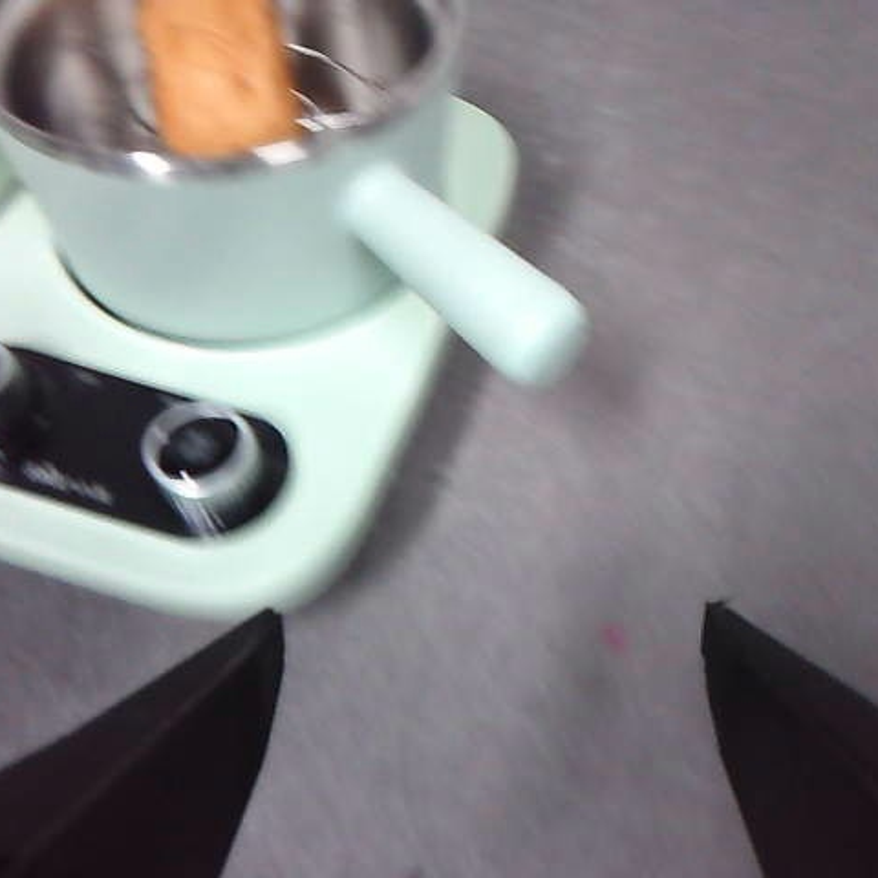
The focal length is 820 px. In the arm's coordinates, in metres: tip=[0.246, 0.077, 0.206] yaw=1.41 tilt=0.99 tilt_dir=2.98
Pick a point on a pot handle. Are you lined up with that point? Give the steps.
Pot handle: at (500, 302)
Spot straight below the gripper: (492, 853)
Error right in the image: about 0.001 m
Error up in the image: about 0.125 m
Image right, in the arm's axes = (cos(yaw), sin(yaw)) = (cos(1.41), sin(1.41)) = (0.160, 0.987)
Image up, in the arm's axes = (-sin(yaw), cos(yaw)) = (-0.987, 0.160)
Move = error right * image right + error up * image up = 0.001 * (0.160, 0.987) + 0.125 * (-0.987, 0.160) = (-0.123, 0.021) m
Goal = tip + move = (0.246, 0.077) + (-0.123, 0.021) = (0.123, 0.098) m
Length of the move = sqrt((-0.123)^2 + 0.021^2) = 0.125 m
Lined up (within 0.02 m)? 0.125 >= 0.02, so no
